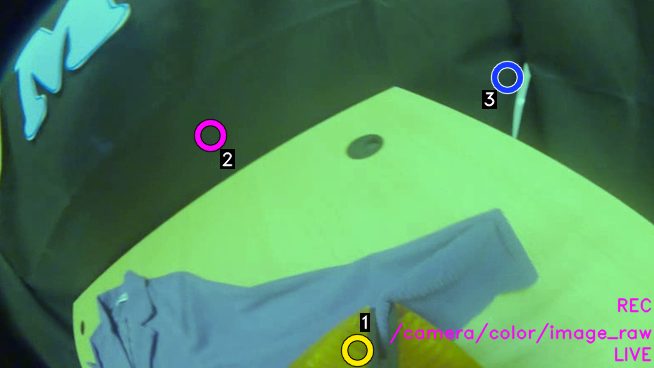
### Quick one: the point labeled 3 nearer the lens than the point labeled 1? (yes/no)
No.

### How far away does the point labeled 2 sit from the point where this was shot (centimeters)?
~42.8 cm.

